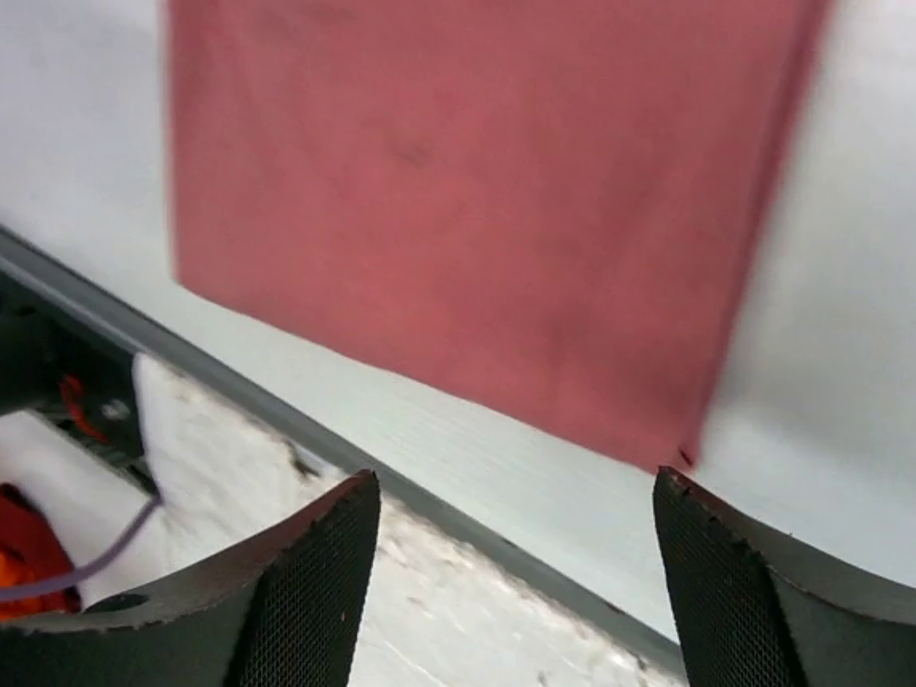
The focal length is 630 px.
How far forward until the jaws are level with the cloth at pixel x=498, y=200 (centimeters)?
9.9
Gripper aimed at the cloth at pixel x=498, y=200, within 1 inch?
Yep
